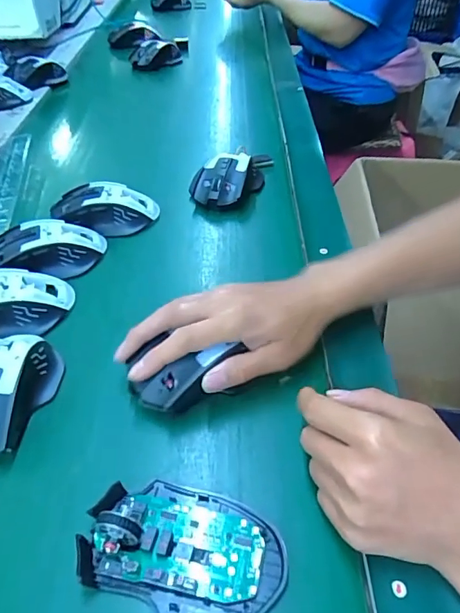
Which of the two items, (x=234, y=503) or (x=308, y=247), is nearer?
(x=234, y=503)

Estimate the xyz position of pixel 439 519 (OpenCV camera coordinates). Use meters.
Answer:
(0.109, 0.111, 0.236)

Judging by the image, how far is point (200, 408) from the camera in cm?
35.3

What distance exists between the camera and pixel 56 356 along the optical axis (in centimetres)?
38.1

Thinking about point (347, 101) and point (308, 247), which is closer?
point (308, 247)

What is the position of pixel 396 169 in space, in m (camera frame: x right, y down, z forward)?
(0.313, -0.258, 0.848)

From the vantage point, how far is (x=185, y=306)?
0.35m

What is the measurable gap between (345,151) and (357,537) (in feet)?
3.69

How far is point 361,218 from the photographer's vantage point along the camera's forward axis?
88.5cm

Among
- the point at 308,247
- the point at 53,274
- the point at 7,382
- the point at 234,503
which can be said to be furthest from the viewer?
the point at 308,247

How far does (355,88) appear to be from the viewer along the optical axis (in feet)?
3.65

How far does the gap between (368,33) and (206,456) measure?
1.06m

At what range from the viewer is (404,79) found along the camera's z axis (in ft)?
3.66

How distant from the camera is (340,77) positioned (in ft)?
3.68

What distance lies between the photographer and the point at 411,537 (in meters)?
0.24

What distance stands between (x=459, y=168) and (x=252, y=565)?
834mm

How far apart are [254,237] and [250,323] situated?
19.6 centimetres

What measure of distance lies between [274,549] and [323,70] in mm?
1179

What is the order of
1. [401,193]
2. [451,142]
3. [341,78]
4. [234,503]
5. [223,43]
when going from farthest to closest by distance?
[451,142] > [341,78] > [223,43] > [401,193] > [234,503]

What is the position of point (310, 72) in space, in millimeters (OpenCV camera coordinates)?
(216, -626, 1204)

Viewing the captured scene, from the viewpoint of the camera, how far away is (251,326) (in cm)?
33.2

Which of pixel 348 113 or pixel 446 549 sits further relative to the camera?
pixel 348 113

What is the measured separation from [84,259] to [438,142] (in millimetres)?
1411
